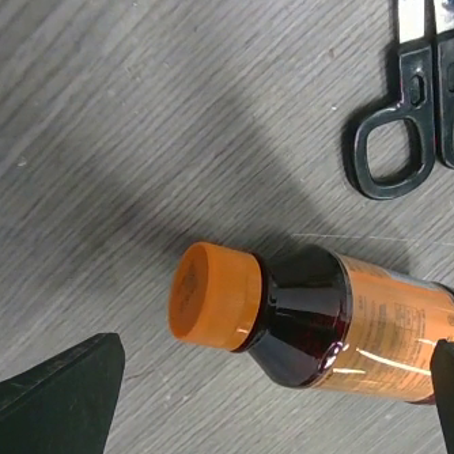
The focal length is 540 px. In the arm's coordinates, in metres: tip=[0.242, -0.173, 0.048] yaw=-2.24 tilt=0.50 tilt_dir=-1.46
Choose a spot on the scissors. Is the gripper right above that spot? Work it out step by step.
Scissors: at (426, 125)
Going straight down, the gripper lands at: (274, 344)
Gap right in the image ≈ 0.063 m
Gap up in the image ≈ 0.048 m
Image right, in the arm's axes = (cos(yaw), sin(yaw)) = (cos(-2.24), sin(-2.24)) = (-0.620, -0.784)
Image up, in the arm's axes = (-sin(yaw), cos(yaw)) = (0.784, -0.620)
Move = gap right · image right + gap up · image up = 0.063 · (-0.620, -0.784) + 0.048 · (0.784, -0.620) = (-0.001, -0.079) m
Target = tip + move = (0.242, -0.173) + (-0.001, -0.079) = (0.241, -0.252) m
Length of the move = √((-0.001)² + (-0.079)²) = 0.079 m
Lined up (within 0.02 m)? 0.079 ≥ 0.02, so no
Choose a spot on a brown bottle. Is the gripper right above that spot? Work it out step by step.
Brown bottle: at (324, 330)
Going straight down, the gripper lands at: (274, 344)
Gap right in the image ≈ 0.014 m
Gap up in the image ≈ 0.003 m
Image right, in the arm's axes = (cos(yaw), sin(yaw)) = (cos(-2.24), sin(-2.24)) = (-0.620, -0.784)
Image up, in the arm's axes = (-sin(yaw), cos(yaw)) = (0.784, -0.620)
Move = gap right · image right + gap up · image up = 0.014 · (-0.620, -0.784) + 0.003 · (0.784, -0.620) = (-0.006, -0.013) m
Target = tip + move = (0.242, -0.173) + (-0.006, -0.013) = (0.236, -0.186) m
Length of the move = √((-0.006)² + (-0.013)²) = 0.014 m
Lined up (within 0.02 m)? 0.014 < 0.02, so yes
